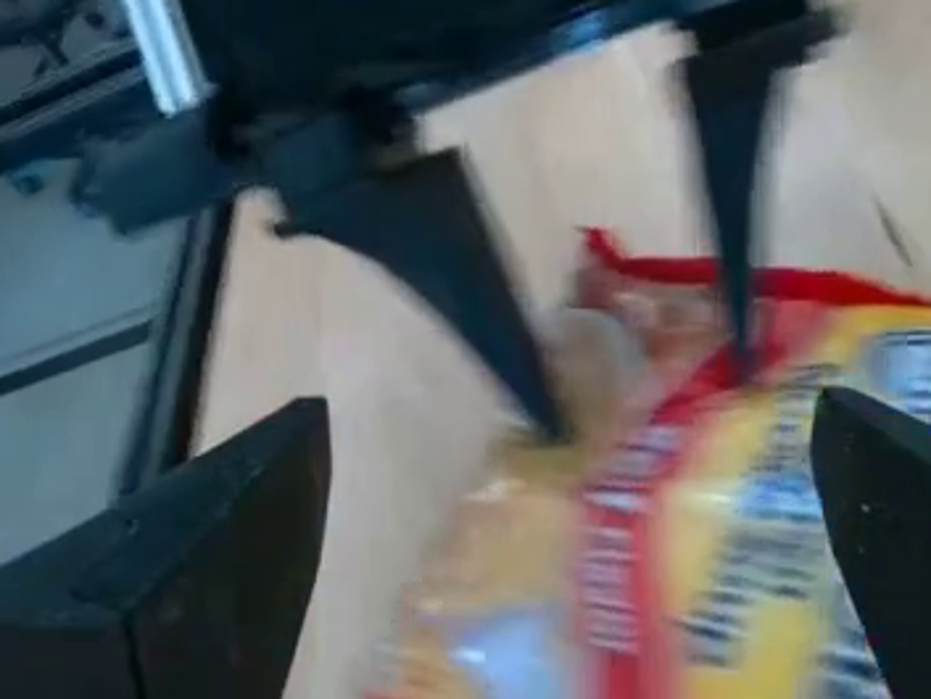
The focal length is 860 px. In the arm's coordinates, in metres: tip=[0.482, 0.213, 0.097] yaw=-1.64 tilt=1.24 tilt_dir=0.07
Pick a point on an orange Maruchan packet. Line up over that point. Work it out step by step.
Orange Maruchan packet: pixel (629, 637)
Spot straight below the gripper: (703, 684)
Error right in the picture ≈ -0.012 m
Error up in the picture ≈ 0.011 m
Picture right, in the arm's axes = (cos(yaw), sin(yaw)) = (cos(-1.64), sin(-1.64)) = (-0.069, -0.998)
Picture up, in the arm's axes = (-sin(yaw), cos(yaw)) = (0.998, -0.069)
Move = error right × picture right + error up × picture up = -0.012 × (-0.069, -0.998) + 0.011 × (0.998, -0.069) = (0.012, 0.011) m
Target = tip + move = (0.482, 0.213) + (0.012, 0.011) = (0.494, 0.224) m
Length of the move = √(0.012² + 0.011²) = 0.016 m
Lined up already (within 0.02 m)? 0.016 < 0.02, so yes
